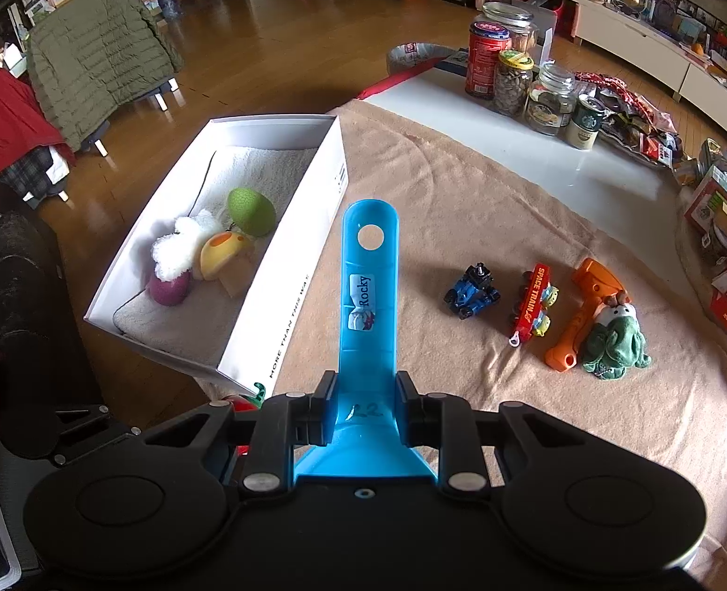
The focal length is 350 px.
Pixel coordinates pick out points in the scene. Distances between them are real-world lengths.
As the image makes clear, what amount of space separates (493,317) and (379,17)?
218.7 cm

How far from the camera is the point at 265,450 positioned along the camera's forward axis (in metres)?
0.067

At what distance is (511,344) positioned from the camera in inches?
13.41

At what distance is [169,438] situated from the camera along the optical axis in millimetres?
72

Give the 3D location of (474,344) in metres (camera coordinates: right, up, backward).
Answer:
(0.120, -0.053, -0.363)

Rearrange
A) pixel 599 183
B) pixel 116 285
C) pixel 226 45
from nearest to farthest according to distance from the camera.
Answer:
pixel 116 285 < pixel 599 183 < pixel 226 45

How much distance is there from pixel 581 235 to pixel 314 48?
5.464 ft

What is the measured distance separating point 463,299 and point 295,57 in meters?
1.644

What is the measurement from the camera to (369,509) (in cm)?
5.1

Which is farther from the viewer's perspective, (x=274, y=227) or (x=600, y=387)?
(x=274, y=227)

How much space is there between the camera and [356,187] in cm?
48.8

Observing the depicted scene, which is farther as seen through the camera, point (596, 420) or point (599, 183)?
point (599, 183)

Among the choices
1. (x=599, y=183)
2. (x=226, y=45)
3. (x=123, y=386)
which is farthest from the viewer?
(x=226, y=45)

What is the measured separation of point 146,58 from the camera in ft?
3.362

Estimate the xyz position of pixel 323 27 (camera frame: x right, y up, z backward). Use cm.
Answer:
(-24.1, 160.5, -163.2)

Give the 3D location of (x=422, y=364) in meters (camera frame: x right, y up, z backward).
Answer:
(0.062, -0.072, -0.359)

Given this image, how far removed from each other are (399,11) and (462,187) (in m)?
2.108

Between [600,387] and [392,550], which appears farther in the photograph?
[600,387]

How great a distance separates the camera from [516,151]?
1.690 ft

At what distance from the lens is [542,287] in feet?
1.132

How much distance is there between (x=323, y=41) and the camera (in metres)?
1.495

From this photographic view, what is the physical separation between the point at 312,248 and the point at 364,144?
0.801 feet

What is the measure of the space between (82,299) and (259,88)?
1096 mm
